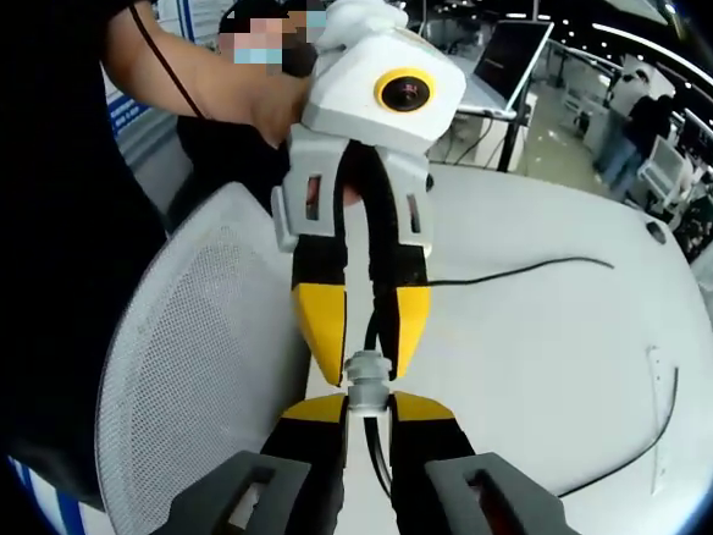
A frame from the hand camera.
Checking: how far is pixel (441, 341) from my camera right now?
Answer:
28.6 cm
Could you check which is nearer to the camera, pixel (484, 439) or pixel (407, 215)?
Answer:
pixel (407, 215)
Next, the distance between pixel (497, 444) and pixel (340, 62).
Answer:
34.4 cm
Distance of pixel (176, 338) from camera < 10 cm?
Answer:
no
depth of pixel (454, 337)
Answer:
28.7 cm
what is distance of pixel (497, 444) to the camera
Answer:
20.2 cm
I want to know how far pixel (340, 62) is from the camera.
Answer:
8.4 cm
